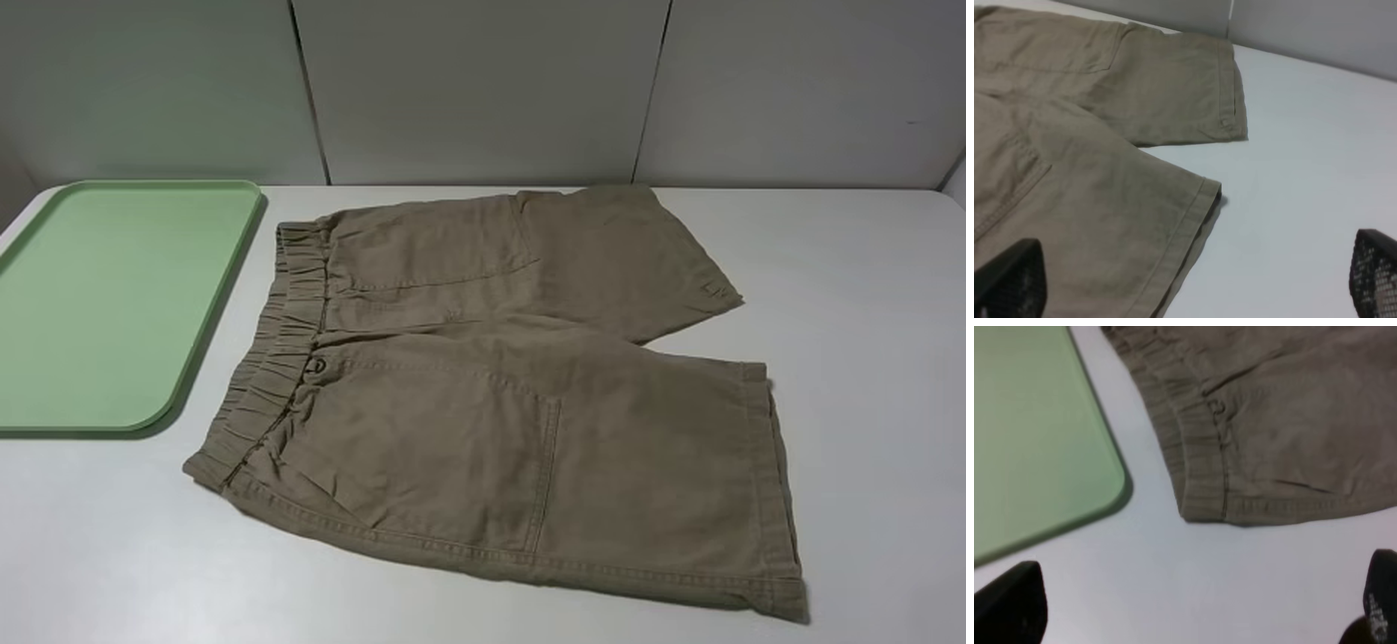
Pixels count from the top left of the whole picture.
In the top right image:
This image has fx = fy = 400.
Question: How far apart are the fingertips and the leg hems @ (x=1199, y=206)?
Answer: Distance is 31.3 centimetres.

